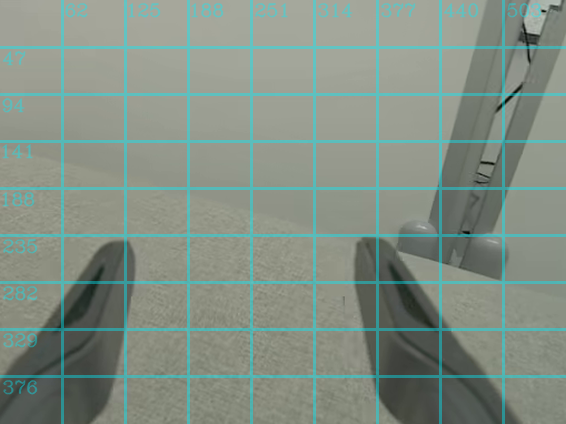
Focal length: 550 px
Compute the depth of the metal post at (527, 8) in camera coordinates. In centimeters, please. 49
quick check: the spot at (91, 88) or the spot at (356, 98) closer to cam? spot at (356, 98)
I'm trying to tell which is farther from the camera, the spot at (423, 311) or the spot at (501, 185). spot at (501, 185)
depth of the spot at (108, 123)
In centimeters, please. 68
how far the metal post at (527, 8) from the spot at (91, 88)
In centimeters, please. 49
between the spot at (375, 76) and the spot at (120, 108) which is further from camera spot at (120, 108)
